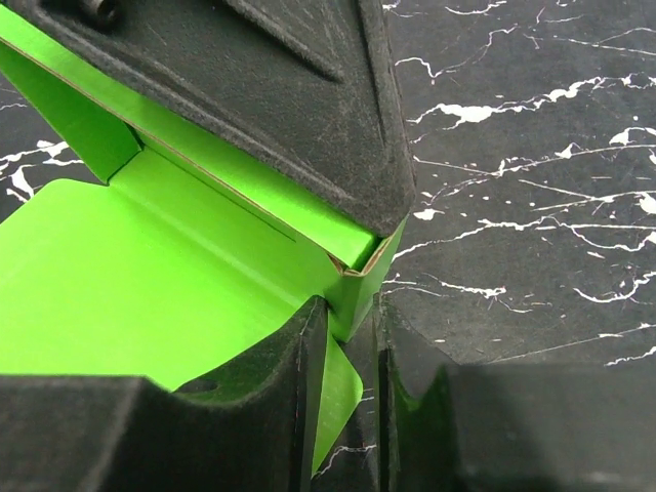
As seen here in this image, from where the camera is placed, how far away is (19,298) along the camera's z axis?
0.183m

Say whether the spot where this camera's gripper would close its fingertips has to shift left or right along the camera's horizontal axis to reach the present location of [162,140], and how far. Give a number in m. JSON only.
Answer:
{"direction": "left", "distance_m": 0.047}

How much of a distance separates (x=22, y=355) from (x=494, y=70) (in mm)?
257

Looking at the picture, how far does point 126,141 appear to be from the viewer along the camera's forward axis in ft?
0.633

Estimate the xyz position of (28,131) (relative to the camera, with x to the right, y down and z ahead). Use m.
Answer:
(-0.144, -0.055, 0.229)

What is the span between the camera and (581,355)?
16.6cm

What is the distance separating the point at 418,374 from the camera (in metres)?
0.076

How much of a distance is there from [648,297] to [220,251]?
182 millimetres

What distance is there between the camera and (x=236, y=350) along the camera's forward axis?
17.1 centimetres

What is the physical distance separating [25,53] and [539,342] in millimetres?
188

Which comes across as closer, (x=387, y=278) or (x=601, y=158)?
(x=387, y=278)

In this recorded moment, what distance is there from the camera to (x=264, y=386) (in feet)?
0.234

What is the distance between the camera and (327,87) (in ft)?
0.299

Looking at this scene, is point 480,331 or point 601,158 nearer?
point 480,331

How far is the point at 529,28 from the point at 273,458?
27.9 centimetres

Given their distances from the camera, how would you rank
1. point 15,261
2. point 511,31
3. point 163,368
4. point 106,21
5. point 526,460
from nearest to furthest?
point 526,460 < point 106,21 < point 163,368 < point 15,261 < point 511,31

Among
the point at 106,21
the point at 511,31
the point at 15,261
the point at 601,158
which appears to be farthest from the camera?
the point at 511,31

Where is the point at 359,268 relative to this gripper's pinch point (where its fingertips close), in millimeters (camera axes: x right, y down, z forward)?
(1, -14, -45)

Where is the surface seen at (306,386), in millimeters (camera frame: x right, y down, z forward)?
(-5, 36, 113)

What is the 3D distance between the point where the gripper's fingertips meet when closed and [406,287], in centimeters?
4.2

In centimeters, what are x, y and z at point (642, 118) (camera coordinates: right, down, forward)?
(16.8, -6.9, 22.1)

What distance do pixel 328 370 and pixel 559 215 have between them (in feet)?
0.413

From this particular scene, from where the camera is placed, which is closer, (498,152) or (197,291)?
(197,291)

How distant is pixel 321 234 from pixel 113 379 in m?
0.069

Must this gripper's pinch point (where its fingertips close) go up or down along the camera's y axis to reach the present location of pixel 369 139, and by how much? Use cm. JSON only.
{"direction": "up", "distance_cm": 4.1}

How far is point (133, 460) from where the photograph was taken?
1.51 inches

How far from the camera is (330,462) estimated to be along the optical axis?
0.504 ft
